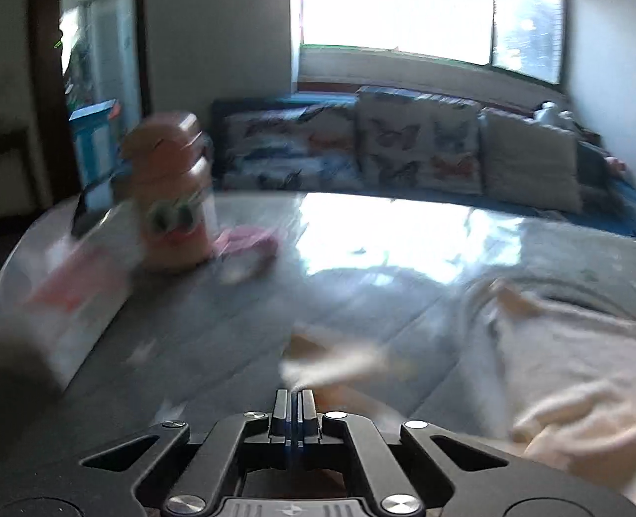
more remote of point 71,406 and point 361,40:
point 361,40
more remote of point 301,96 and point 469,297:
point 301,96
more remote of point 580,185 and point 299,62:
point 299,62
point 218,55 depth (from camera):
6 feet
